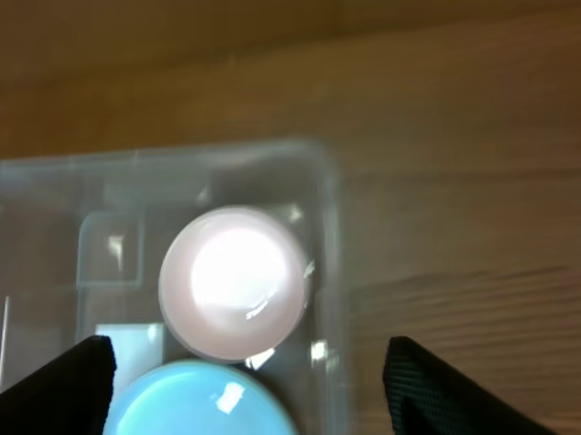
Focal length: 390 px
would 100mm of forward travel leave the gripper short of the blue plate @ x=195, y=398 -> yes
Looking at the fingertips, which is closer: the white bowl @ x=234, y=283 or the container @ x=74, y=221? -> the white bowl
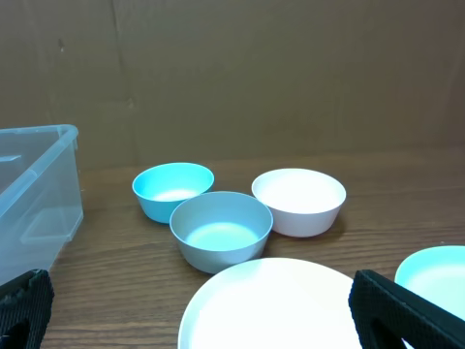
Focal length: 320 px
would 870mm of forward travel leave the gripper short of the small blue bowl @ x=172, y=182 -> no
